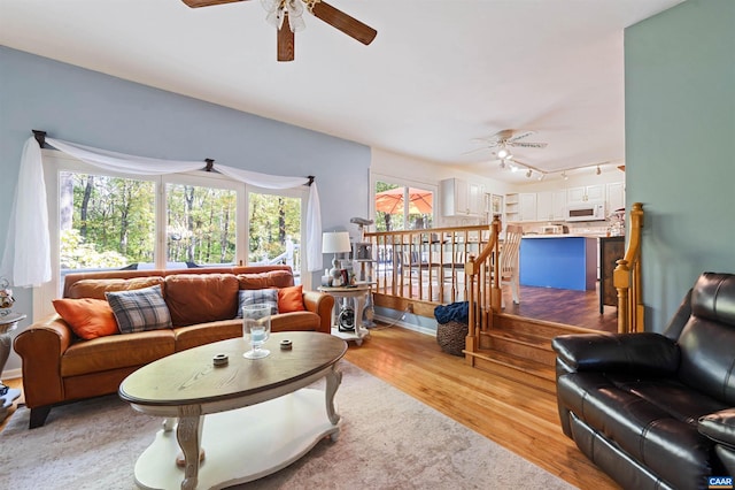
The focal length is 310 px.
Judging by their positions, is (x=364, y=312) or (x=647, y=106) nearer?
(x=647, y=106)

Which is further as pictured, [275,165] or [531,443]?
[275,165]

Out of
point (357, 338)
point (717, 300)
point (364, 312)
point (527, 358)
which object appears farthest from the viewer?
point (364, 312)

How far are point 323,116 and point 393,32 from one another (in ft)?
5.88

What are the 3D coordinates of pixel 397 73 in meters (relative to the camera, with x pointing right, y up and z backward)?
(0.30, 1.68, -3.00)

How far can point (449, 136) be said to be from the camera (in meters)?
4.75

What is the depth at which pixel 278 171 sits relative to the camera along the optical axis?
4.18 metres

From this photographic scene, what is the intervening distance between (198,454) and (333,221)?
3.64 m

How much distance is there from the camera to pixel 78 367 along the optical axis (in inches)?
81.7

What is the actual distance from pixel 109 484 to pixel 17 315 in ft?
5.14

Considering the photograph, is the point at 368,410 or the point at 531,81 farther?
the point at 531,81

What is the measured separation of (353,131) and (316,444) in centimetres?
397

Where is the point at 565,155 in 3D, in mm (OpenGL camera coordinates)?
(3655, 1642, -5648)

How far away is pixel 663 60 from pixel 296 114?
354 cm

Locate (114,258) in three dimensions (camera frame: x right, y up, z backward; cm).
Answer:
(-261, -14, -316)

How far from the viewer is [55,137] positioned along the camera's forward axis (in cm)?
280

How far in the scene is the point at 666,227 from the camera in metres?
2.22

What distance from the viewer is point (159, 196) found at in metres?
3.38

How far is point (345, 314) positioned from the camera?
156 inches

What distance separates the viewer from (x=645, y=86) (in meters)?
2.31

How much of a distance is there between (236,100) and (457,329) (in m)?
3.62

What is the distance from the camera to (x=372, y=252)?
4961 mm

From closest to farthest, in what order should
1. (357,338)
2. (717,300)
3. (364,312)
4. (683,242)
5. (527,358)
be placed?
(717,300) < (683,242) < (527,358) < (357,338) < (364,312)
